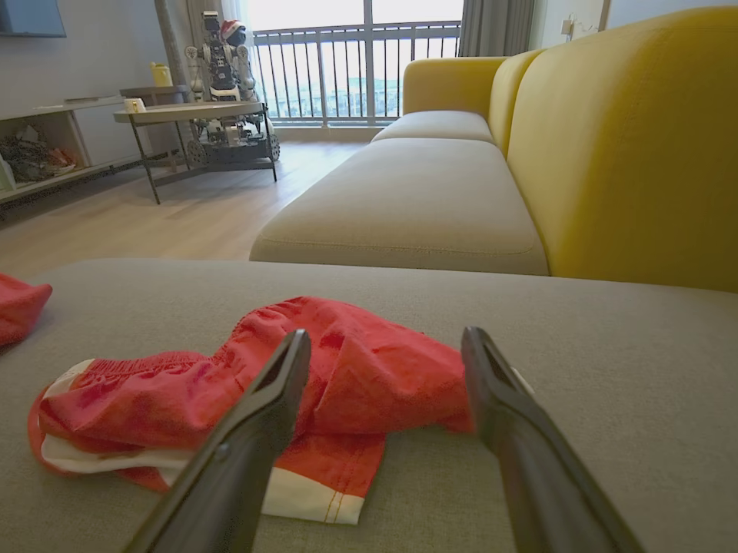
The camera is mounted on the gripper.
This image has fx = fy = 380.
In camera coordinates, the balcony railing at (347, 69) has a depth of 153.1 in.
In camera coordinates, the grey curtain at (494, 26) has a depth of 128.3 in.
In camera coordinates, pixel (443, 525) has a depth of 8.0 in.
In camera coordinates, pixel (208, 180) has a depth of 104.7 in.
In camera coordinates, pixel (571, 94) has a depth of 28.2 in.
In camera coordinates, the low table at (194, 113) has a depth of 82.3 in.
